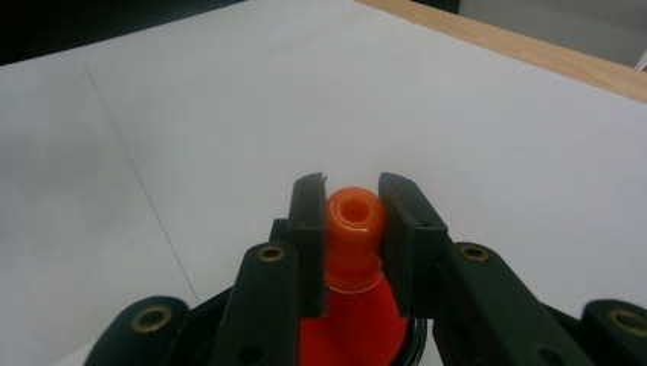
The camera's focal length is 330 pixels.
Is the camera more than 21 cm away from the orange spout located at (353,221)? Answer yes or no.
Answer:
No
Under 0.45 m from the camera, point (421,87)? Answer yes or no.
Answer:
Yes
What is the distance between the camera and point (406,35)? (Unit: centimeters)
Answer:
Point (406,35) sits 32.0 cm from the camera.
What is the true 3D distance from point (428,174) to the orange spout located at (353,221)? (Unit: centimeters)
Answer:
Going straight from point (428,174) to the orange spout located at (353,221) covers 10.8 cm.
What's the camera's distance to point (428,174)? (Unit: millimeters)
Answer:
Seen from the camera, point (428,174) lies at a depth of 189 mm.
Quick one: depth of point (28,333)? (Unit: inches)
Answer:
The estimated depth of point (28,333) from the camera is 5.4 in.
